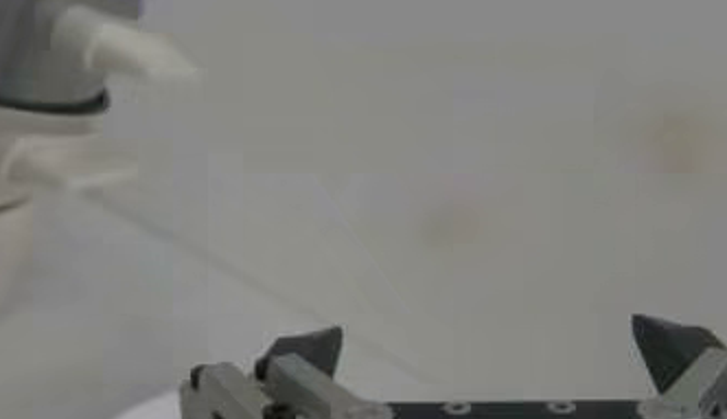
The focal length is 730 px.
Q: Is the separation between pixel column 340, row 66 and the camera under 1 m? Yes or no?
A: yes
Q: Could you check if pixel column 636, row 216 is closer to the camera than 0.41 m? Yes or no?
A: no
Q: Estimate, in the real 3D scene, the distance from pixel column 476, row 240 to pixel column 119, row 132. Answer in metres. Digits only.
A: 0.343
